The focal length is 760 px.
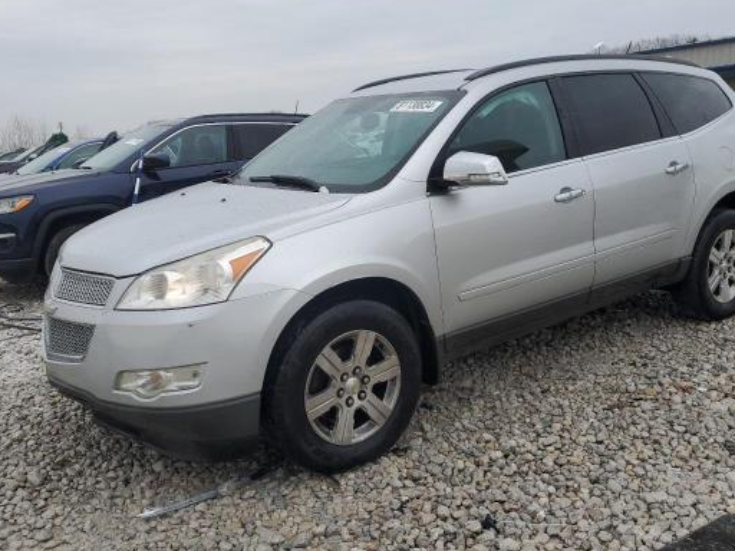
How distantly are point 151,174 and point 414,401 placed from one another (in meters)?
4.88

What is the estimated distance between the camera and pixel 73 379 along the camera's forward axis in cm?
326

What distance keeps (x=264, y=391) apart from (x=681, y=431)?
80.7 inches

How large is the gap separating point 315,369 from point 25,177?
607cm

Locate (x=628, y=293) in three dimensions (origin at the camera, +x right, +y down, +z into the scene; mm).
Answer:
(1580, 109, 4541)

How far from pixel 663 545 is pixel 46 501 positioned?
262 centimetres

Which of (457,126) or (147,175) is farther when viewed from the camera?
(147,175)

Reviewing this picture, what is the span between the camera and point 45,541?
3.17 meters

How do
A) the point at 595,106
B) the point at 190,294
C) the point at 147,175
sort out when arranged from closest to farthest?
the point at 190,294 → the point at 595,106 → the point at 147,175

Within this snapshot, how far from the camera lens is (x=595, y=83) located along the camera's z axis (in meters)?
4.47

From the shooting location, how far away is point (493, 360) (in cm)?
466

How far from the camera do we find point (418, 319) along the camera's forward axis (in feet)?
11.9

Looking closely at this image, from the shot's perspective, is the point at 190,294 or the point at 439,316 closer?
the point at 190,294

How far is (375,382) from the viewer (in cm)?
340

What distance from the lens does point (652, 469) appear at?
3.34 metres

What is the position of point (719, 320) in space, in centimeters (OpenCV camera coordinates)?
(241, 31, 509)

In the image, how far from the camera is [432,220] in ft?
11.6

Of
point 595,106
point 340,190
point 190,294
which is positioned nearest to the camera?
point 190,294

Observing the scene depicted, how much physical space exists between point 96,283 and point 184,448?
0.79m

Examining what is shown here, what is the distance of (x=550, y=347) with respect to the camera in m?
4.81

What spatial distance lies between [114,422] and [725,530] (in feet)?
8.17

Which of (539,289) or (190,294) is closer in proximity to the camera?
(190,294)

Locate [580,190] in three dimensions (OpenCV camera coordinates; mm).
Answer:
(1164, -466, 4086)
